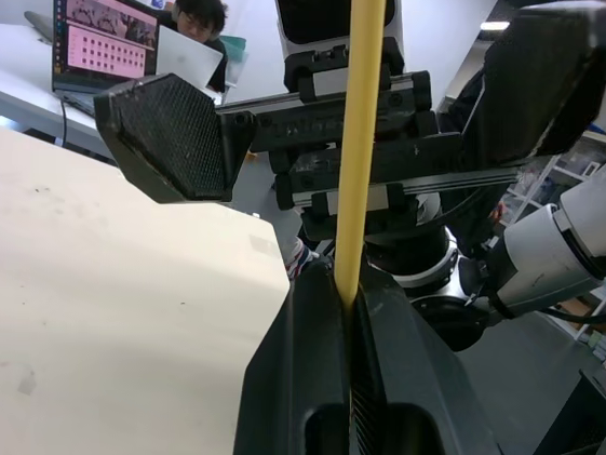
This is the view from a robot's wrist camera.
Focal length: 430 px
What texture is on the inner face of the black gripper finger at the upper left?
A fine grid-like texture
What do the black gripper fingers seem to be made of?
Black plastic
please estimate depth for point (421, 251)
Roughly 29.5 cm.
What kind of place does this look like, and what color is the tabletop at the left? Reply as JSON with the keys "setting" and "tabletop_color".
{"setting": "robotics lab or workshop", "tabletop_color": "cream"}
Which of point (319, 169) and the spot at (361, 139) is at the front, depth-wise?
The spot at (361, 139).
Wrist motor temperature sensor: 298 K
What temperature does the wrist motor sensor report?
The wrist motor sensor reports 298 K.
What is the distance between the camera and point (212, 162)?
Roughly 12.3 cm.
